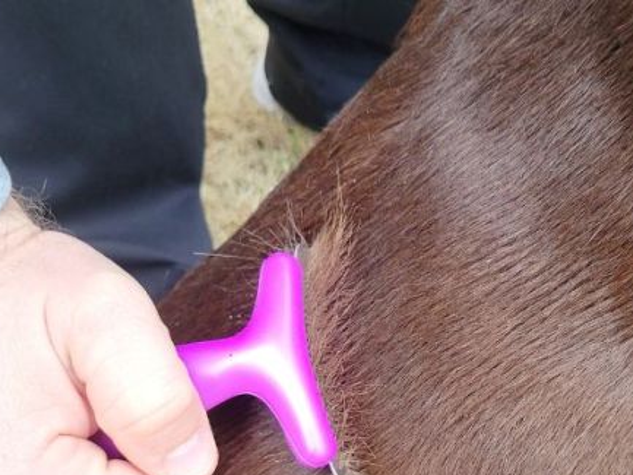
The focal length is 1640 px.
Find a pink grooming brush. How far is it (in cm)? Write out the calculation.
Position in the image: (266, 366)
Endpoints: (266, 257), (298, 462)
Size in the image = √((298 - 266)² + (462 - 257)²) = 207 px
Actual size ≈ 6.2 cm
Depth = focal length × actual size / size in the image = 1640 × 6.2 / 207 = 49.1 cm
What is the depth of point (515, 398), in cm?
50.3
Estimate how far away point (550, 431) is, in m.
0.50
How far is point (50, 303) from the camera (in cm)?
45.3
